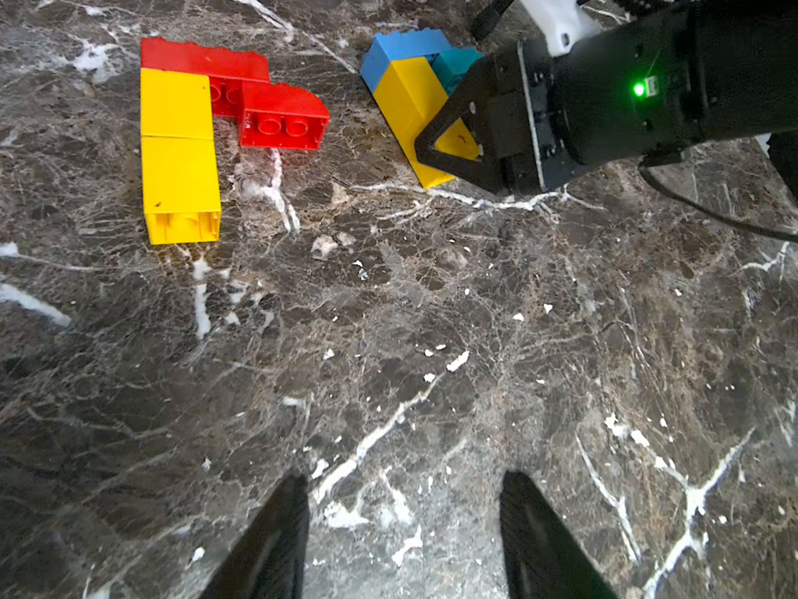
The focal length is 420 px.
Input: Someone told to hand over the left one of the red lego brick seen at (285,114) and the yellow brick seen at (411,96), as seen in this photo, gives the red lego brick seen at (285,114). Was that wrong?
Output: No.
Input: Sliding the yellow brick seen at (411,96) straight sideways in the image until it meets the red lego brick seen at (285,114), which direction would it travel: right or left?
Output: Left.
